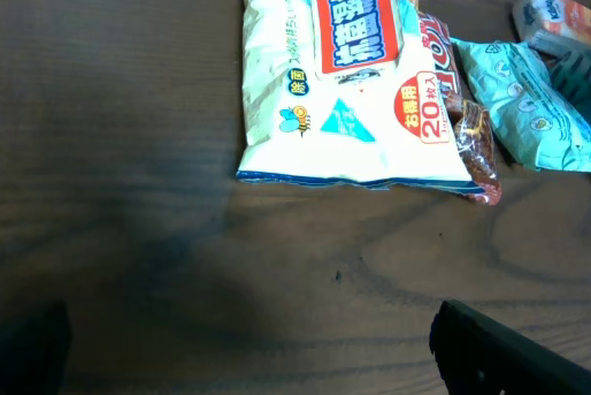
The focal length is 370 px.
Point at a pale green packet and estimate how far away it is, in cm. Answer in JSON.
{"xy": [543, 131], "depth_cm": 24.4}
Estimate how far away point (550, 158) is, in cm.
24.6
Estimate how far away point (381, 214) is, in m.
0.216
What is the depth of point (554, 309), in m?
0.224
